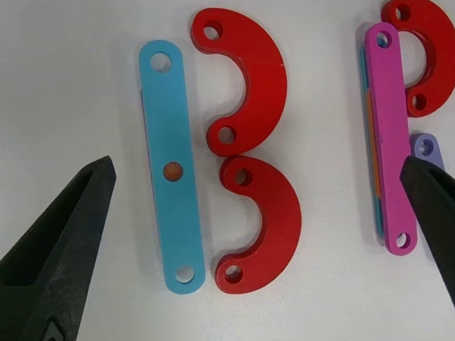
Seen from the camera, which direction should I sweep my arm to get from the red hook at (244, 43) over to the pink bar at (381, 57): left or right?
right
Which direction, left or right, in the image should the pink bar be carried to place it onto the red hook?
left
